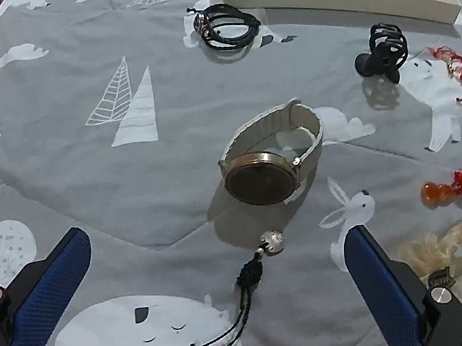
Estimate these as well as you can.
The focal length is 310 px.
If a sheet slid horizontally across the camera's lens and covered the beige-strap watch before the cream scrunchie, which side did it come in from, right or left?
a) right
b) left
b
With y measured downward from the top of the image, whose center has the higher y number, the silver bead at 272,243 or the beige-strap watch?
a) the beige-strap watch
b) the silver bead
b
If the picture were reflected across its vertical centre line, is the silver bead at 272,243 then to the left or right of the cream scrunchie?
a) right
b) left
a
